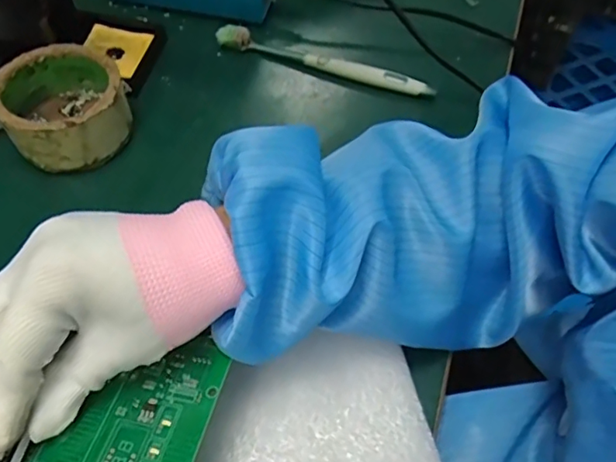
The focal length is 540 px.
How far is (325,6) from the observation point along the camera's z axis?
492 mm

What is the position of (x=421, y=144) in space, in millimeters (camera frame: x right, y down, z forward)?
(61, -47, 290)

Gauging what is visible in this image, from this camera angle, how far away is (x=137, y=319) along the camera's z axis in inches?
8.54

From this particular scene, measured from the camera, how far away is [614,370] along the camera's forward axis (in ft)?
0.822

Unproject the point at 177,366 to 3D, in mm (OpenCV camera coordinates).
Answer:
(-61, 63, 251)

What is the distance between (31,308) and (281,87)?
0.299m

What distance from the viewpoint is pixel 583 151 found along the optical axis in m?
0.251

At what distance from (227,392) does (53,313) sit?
116 millimetres

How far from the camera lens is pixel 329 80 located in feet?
1.468

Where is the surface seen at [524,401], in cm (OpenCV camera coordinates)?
(14.4, 11.4, 35.8)

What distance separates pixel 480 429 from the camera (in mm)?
348

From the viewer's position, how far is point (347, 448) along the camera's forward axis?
27.8 centimetres

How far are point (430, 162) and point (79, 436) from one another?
0.213 m

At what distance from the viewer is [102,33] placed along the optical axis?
0.454 metres

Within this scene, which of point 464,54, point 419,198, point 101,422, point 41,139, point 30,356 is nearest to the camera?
point 30,356

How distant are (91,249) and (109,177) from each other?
197mm

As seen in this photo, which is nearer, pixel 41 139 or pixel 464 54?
pixel 41 139

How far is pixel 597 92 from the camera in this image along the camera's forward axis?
135.5 cm

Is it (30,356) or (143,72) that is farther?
(143,72)

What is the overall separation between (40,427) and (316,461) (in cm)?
13.1

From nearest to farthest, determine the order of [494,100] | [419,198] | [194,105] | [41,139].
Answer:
[419,198] < [494,100] < [41,139] < [194,105]

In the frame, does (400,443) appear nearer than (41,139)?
Yes
